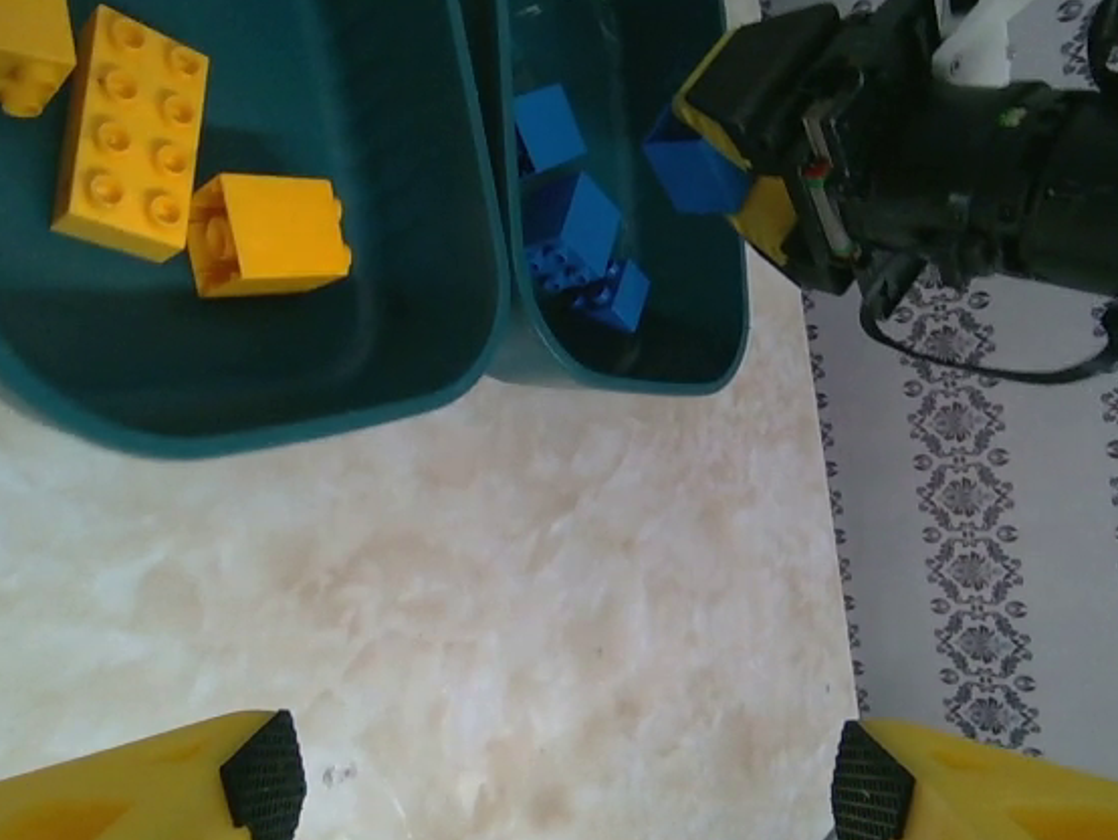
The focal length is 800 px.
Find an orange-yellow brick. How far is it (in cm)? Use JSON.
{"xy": [124, 190], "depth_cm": 22.4}
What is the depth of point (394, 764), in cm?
30.7
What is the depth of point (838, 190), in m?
0.27
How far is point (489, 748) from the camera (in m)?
0.34
